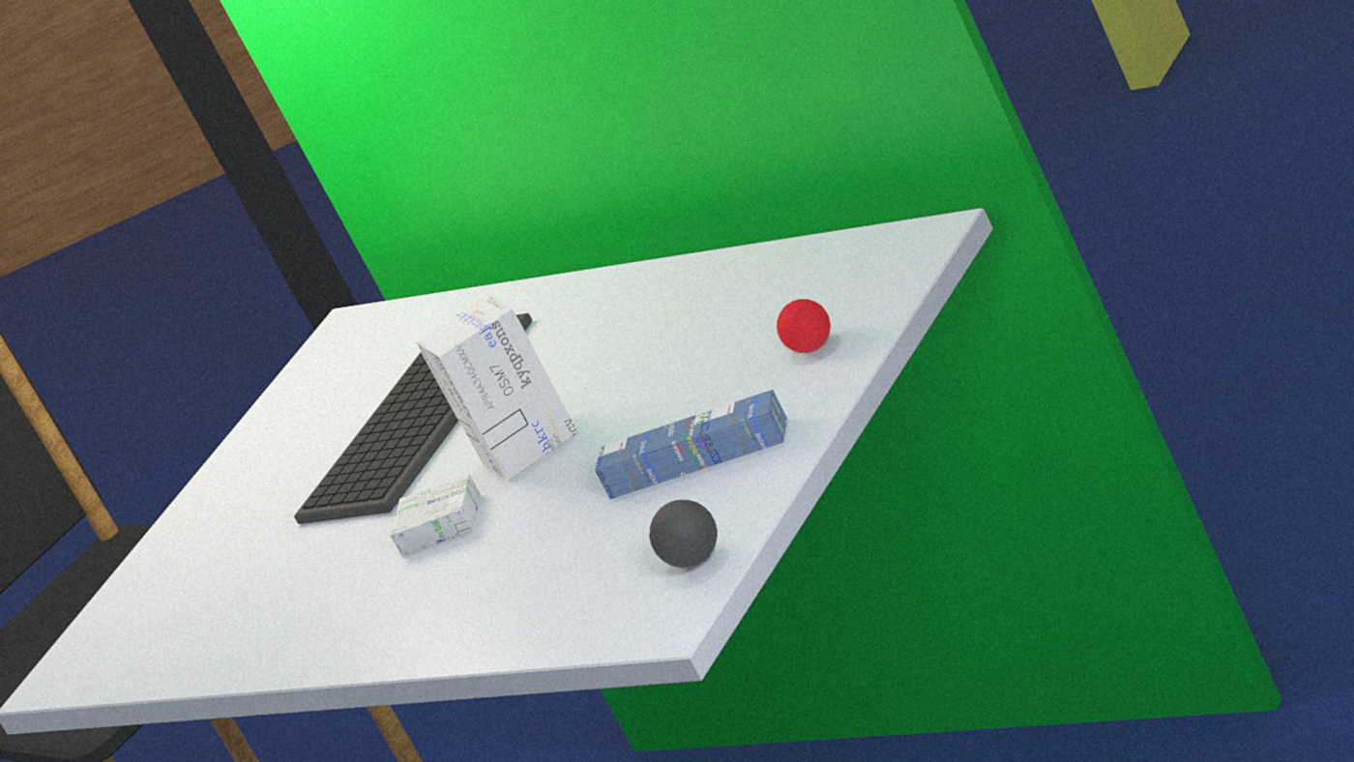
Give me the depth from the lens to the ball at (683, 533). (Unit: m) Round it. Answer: 3.7 meters
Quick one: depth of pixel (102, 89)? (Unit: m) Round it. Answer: 7.5 meters
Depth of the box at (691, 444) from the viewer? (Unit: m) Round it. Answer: 3.9 meters
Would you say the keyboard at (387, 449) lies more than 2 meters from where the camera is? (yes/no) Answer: Yes
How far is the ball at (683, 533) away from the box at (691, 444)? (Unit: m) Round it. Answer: 0.2 meters
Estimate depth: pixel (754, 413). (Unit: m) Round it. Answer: 3.9 meters
